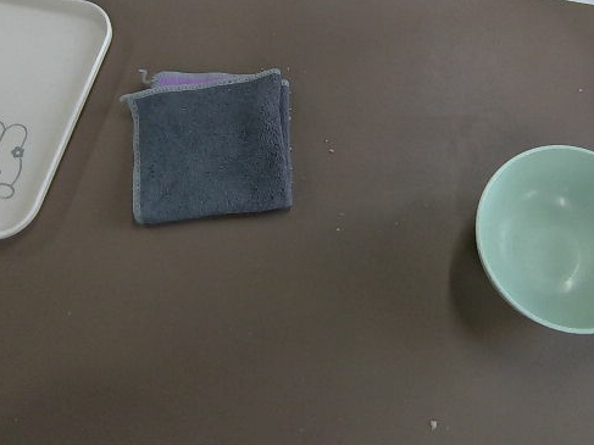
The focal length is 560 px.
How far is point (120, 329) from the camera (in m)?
0.415
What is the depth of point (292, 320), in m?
0.422
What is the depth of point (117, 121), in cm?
47.6
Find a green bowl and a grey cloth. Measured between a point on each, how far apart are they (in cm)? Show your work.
Green bowl: pixel (567, 228), depth: about 44.2 cm
Grey cloth: pixel (210, 137), depth: about 46.3 cm
Difference in the image plane: about 29.5 cm
Depth difference = 46.3 - 44.2 = 2.1 cm
Straight-line distance = sqrt(difference in the image plane^2 + depth difference^2) = sqrt(29.5^2 + 2.1^2) = 29.6 cm
